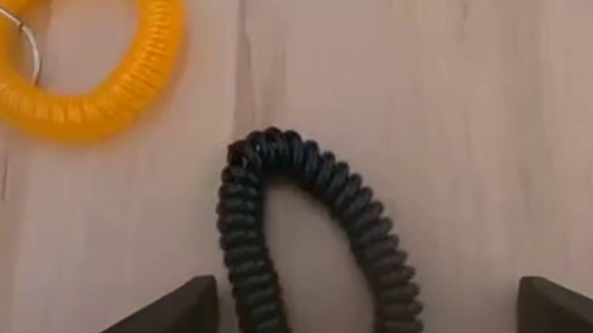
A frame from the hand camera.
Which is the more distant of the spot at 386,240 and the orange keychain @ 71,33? the orange keychain @ 71,33
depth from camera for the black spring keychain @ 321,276 0.108 metres
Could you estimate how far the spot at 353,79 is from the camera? 0.121 metres
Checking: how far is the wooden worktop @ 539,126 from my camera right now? 0.116 metres
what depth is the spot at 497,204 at 0.112 metres
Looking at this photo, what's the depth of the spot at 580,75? 0.120 metres
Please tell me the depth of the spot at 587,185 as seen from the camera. 0.112 metres
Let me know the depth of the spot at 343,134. 0.117 metres
